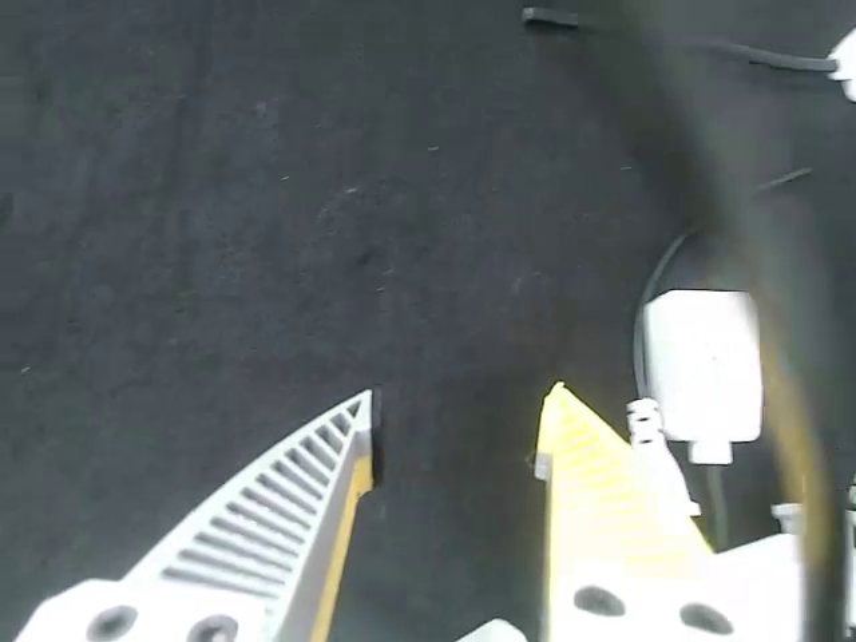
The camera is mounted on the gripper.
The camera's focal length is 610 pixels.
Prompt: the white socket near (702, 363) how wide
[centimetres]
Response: 3.6 centimetres.

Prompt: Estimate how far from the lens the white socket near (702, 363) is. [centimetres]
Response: 19.4 centimetres.

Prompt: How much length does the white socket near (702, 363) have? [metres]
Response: 0.056 metres.

